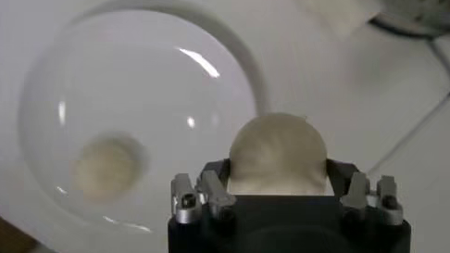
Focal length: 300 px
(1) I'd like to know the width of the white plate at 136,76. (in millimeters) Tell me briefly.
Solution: In reality, the white plate at 136,76 is 327 millimeters wide.
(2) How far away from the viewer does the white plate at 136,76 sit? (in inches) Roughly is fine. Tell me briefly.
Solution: In this image, the depth of the white plate at 136,76 is roughly 17 inches.
